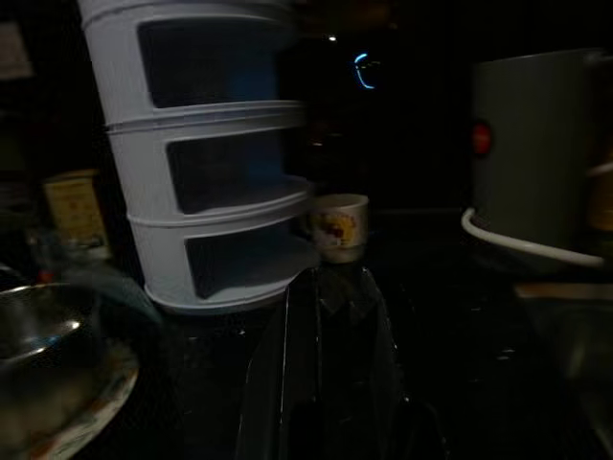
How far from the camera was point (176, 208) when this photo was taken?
0.401 meters

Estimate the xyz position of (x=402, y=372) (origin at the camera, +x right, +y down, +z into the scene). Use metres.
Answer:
(0.016, 0.025, 0.065)

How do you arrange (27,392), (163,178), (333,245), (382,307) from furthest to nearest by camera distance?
(333,245), (163,178), (27,392), (382,307)

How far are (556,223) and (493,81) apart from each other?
0.569 feet

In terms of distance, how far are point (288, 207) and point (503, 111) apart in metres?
0.252

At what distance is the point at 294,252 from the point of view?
54.4 centimetres

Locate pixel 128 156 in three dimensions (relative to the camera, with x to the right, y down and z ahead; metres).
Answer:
(-0.187, -0.068, 0.406)

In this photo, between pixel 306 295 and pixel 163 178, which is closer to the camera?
pixel 306 295

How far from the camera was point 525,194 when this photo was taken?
426 mm

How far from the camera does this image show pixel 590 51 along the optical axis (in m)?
0.377

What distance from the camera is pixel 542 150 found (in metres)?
0.408

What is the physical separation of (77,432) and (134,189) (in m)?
0.238

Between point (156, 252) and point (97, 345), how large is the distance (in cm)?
13.8

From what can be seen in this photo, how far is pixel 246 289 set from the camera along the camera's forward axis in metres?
0.445

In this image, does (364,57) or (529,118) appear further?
(364,57)

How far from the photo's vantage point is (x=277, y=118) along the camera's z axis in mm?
413

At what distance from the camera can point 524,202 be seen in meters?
0.429
